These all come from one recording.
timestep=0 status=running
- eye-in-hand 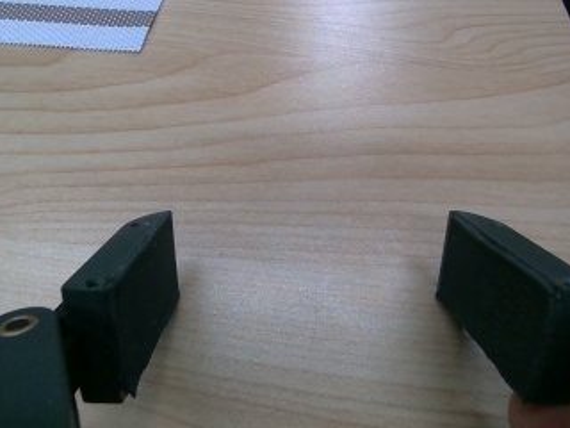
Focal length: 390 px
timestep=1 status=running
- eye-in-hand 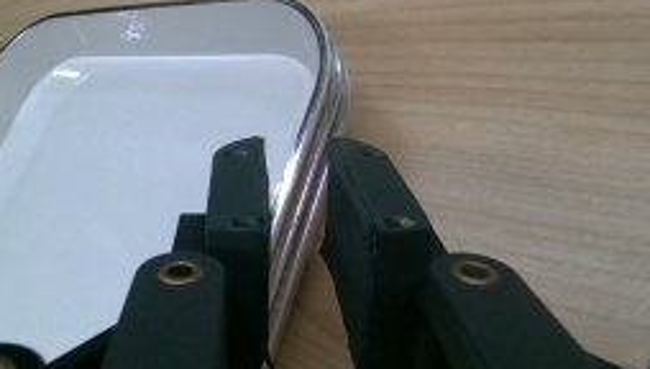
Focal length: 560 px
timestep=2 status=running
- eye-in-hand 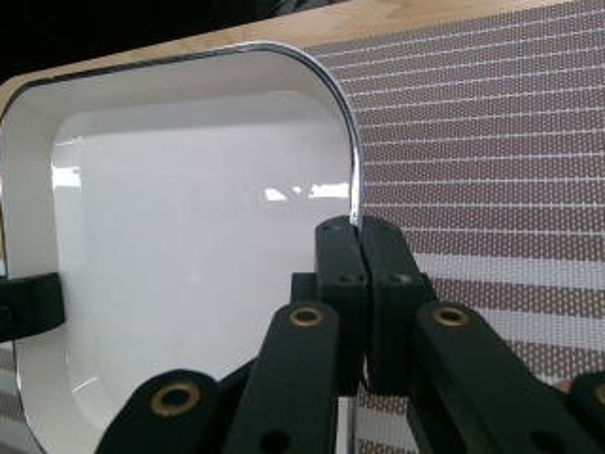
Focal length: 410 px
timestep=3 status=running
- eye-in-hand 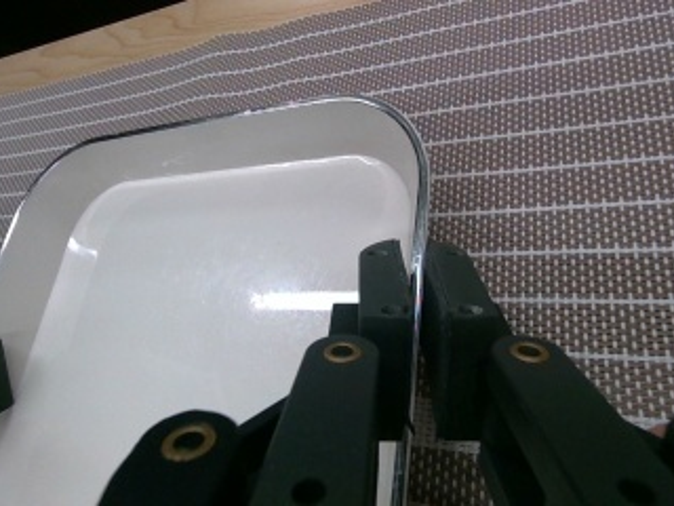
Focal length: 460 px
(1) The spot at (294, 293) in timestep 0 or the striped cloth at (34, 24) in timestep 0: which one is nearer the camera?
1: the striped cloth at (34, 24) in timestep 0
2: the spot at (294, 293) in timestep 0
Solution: 2
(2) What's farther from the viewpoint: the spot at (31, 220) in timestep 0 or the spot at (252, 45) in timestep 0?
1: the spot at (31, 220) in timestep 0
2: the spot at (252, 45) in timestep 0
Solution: 2
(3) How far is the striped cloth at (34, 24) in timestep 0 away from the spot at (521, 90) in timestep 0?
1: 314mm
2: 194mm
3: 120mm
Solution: 2
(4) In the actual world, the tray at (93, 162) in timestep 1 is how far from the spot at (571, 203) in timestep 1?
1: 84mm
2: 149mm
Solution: 2
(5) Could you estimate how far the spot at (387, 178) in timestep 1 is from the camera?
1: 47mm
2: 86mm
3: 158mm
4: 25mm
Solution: 2
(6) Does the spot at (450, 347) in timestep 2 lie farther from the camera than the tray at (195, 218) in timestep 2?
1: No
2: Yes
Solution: 1
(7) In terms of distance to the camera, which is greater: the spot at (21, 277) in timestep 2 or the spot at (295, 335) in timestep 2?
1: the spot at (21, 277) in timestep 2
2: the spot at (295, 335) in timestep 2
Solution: 1
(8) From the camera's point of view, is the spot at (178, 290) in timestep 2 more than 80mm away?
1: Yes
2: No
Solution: 1
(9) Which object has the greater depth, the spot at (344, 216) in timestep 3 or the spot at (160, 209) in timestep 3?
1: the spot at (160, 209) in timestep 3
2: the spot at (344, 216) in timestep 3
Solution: 1
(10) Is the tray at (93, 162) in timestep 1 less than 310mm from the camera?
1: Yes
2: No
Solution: 1
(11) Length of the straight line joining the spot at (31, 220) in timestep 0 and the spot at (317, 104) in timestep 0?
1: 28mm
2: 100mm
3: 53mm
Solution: 2
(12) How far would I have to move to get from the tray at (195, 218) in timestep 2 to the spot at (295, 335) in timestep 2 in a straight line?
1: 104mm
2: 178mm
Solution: 1
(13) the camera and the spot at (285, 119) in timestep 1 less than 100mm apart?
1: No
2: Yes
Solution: 1
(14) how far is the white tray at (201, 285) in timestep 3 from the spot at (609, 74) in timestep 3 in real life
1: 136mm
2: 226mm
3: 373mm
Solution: 1
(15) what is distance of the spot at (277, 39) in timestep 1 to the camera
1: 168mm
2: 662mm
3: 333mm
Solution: 1
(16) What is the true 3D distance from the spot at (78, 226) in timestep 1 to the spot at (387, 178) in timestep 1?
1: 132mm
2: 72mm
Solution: 1
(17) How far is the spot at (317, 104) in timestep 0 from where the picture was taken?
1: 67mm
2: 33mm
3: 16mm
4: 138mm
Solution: 4
